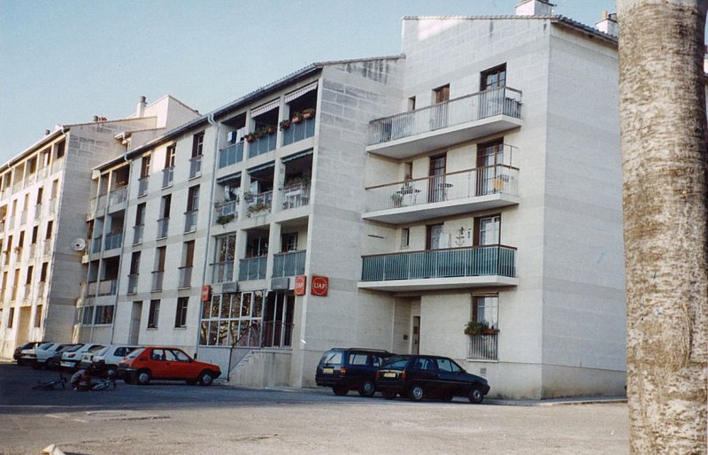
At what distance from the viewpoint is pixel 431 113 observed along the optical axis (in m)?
29.2

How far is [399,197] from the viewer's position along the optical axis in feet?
97.7

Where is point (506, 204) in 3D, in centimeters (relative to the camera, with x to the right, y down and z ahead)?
(508, -78, 2584)

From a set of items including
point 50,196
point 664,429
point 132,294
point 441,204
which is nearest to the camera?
point 664,429

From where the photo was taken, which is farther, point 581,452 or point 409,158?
point 409,158

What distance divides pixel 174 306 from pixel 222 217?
5.70 m

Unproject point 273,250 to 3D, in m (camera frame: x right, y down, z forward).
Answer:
(-3.20, 0.90, 31.03)

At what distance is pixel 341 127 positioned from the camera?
98.4 feet

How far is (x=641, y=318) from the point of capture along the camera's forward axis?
15.7 feet

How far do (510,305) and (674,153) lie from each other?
20.9 m

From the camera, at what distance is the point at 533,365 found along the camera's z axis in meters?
24.0

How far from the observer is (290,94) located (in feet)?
104

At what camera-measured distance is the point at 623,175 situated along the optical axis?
5094 mm

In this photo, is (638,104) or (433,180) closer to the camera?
(638,104)

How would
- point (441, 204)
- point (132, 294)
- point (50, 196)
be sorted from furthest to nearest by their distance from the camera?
point (50, 196) → point (132, 294) → point (441, 204)

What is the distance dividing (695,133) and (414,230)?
2528 cm

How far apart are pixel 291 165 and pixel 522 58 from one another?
36.2 ft

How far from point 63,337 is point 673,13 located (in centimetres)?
4696

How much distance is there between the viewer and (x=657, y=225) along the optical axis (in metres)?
4.81

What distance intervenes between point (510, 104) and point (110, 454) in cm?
1997

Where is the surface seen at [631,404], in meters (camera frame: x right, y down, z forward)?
(1.71, 1.09, 4.79)

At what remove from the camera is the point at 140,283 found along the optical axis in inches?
1612
